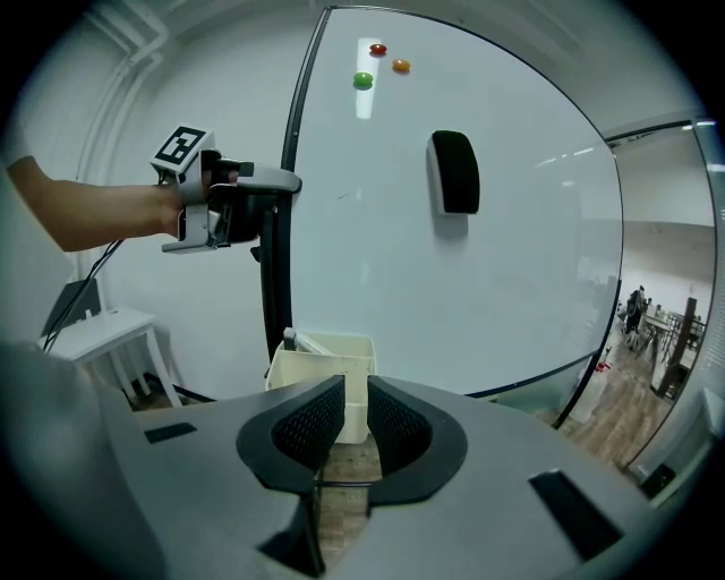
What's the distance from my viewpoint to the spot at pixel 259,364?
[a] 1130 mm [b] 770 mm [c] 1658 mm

[b]

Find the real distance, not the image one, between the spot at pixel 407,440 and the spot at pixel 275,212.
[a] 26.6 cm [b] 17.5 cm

[a]

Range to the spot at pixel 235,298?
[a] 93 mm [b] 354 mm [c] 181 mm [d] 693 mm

[d]

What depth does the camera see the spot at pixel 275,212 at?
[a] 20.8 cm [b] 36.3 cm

[a]

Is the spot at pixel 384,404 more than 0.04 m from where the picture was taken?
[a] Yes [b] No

[a]

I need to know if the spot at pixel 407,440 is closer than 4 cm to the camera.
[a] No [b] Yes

[a]

